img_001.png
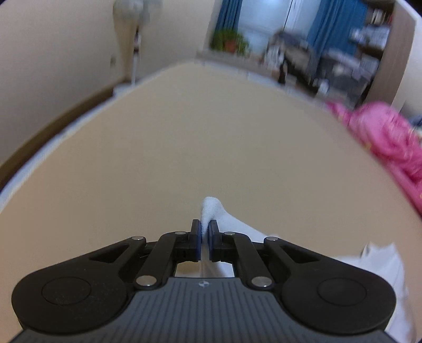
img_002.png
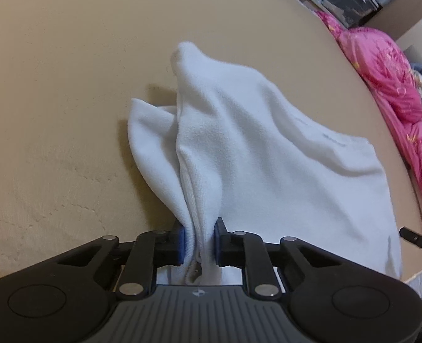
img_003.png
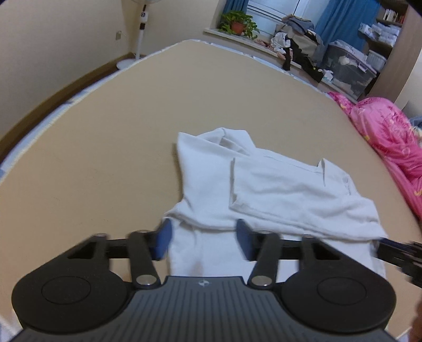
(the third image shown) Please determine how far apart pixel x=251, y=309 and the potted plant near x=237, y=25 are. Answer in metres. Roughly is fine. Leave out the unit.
2.4

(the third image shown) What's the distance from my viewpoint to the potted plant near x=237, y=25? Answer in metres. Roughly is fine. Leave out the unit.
1.7

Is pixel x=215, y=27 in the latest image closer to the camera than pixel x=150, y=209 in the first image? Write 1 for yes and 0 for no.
0

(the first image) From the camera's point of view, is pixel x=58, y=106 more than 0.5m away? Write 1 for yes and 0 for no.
1

